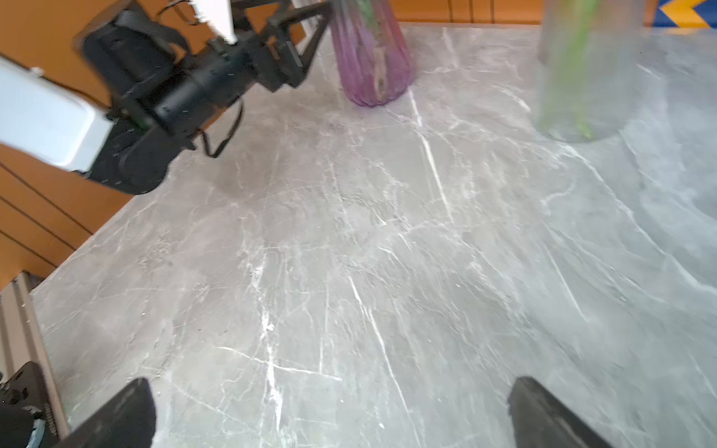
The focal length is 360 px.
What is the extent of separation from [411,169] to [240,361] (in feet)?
0.87

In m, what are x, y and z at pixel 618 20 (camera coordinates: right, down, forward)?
(0.213, -0.158, 0.301)

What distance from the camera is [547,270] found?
314 millimetres

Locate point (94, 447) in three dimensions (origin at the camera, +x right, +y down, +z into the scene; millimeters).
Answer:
(-53, 42, 72)

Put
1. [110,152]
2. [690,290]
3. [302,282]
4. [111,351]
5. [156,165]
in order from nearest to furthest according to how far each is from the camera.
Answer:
[690,290] → [110,152] → [156,165] → [302,282] → [111,351]

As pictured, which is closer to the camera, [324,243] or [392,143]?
[324,243]

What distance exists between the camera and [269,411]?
317mm

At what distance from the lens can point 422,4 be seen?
627mm

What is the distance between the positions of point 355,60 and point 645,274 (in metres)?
0.36

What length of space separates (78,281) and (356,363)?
444 millimetres

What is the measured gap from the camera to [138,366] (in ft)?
1.26

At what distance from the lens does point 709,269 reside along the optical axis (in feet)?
0.92

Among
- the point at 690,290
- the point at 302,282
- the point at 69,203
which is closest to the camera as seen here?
the point at 690,290

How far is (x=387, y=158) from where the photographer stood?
449 mm

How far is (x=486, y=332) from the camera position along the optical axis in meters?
0.30

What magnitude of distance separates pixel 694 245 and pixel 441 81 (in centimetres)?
32.0

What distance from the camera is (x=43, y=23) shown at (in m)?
0.47

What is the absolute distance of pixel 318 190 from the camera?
453 millimetres

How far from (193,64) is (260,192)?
0.19m

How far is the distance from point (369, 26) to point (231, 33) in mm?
175

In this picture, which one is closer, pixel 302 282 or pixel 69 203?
pixel 302 282

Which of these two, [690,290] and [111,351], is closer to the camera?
[690,290]

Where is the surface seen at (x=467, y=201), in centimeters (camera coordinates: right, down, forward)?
(10.9, -2.3, 37.5)
